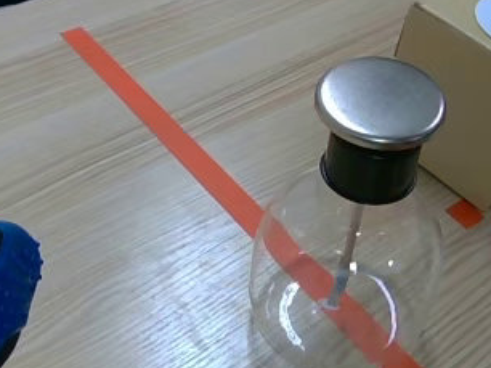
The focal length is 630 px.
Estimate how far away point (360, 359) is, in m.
0.317
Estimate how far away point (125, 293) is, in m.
0.351
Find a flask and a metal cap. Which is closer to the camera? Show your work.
Flask: at (347, 249), depth ≈ 26.8 cm
Metal cap: at (379, 105), depth ≈ 23.1 cm
Compare the depths: 23.1 < 26.8
Answer: metal cap
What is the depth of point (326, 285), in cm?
28.2
